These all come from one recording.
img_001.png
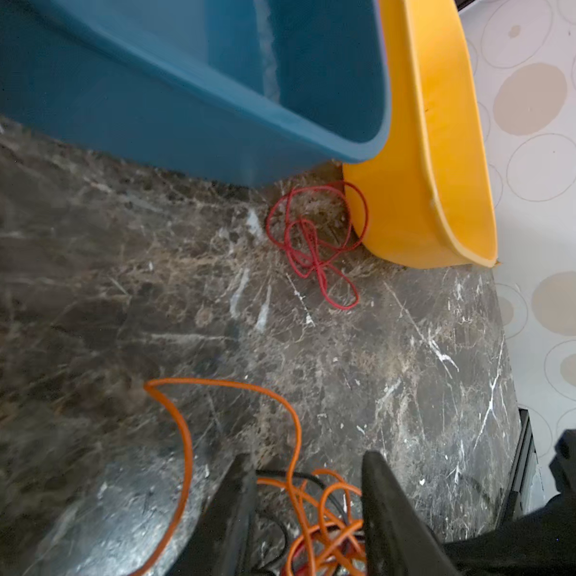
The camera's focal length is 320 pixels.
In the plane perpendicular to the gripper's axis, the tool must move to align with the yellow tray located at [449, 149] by 14.5 centimetres to the right and 5.9 centimetres up.
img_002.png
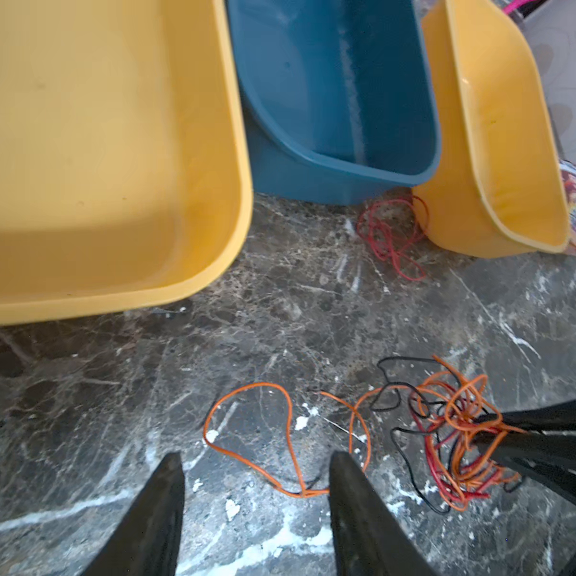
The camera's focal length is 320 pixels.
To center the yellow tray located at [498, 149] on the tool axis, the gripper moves 28.4 centimetres to the right and 5.5 centimetres up.
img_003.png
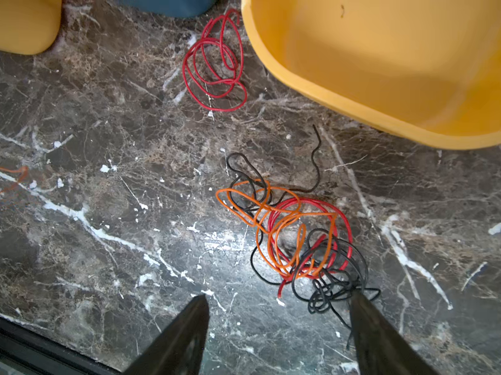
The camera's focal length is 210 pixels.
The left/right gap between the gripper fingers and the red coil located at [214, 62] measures 5.4 centimetres to the left.
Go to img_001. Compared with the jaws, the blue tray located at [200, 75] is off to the left.
